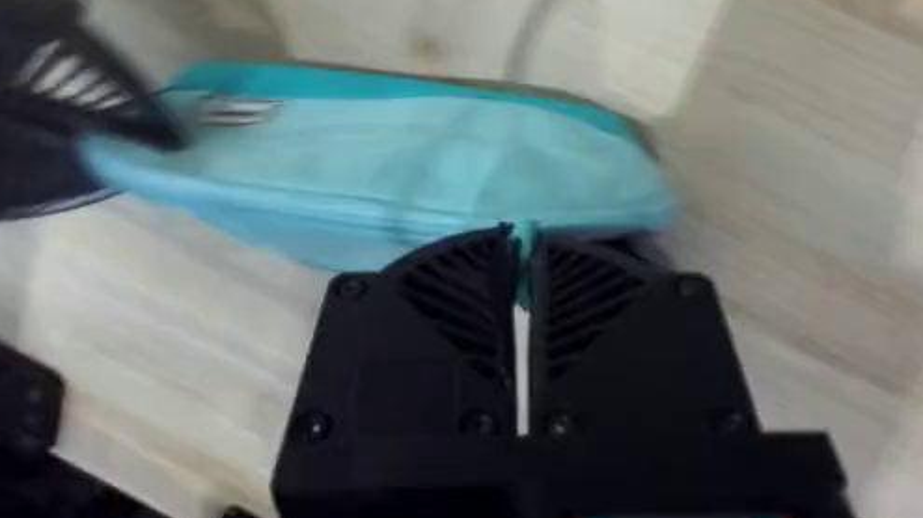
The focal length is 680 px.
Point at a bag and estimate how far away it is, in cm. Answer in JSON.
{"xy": [347, 164], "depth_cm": 24.4}
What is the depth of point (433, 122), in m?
0.269
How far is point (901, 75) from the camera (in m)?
0.268
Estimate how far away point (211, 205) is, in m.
0.241
